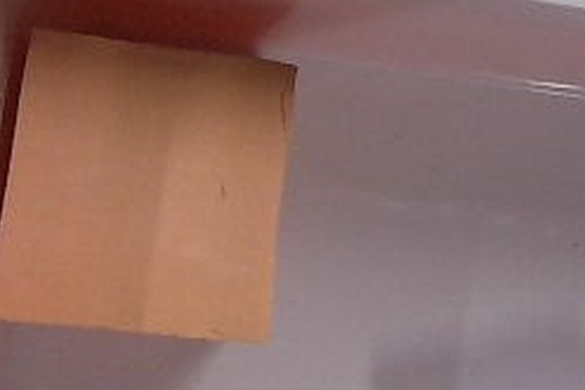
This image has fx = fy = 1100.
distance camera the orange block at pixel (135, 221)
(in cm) Close to 24.2 cm.
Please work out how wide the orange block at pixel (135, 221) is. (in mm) Around 59 mm, I'd say.
